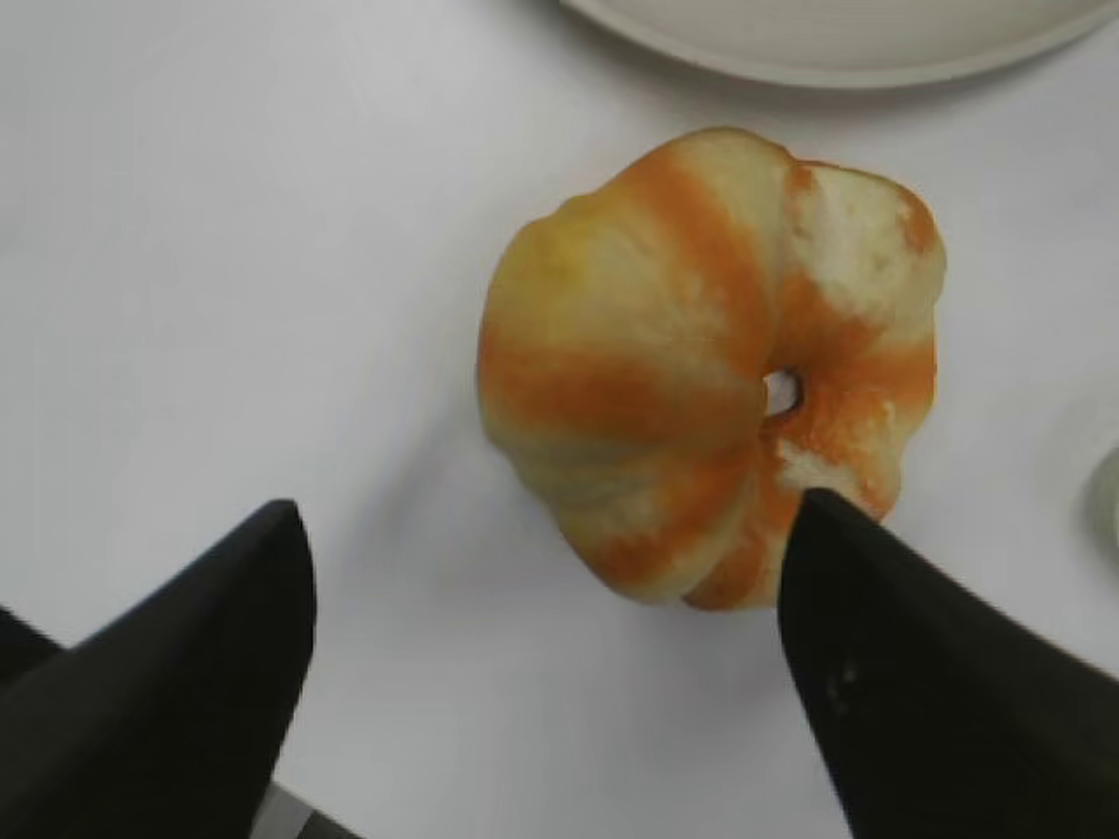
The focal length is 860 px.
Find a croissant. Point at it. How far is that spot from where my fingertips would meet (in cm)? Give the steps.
Where the fingertips would meet: at (555, 567), depth ~ 12.1 cm
Croissant: at (700, 367), depth ~ 13.2 cm
Ahead = object depth - fingertip depth = 13.2 - 12.1 = 1.1 cm
Right of the fingertips ~ 2.2 cm
Down from the fingertips ~ -2.8 cm
Total distance = sqrt(ahead**2 + right**2 + down**2) = sqrt(1.1**2 + 2.2**2 + (-2.8)**2) = 3.7 cm
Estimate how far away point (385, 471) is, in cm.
19.1
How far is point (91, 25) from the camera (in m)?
0.177
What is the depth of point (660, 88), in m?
0.171
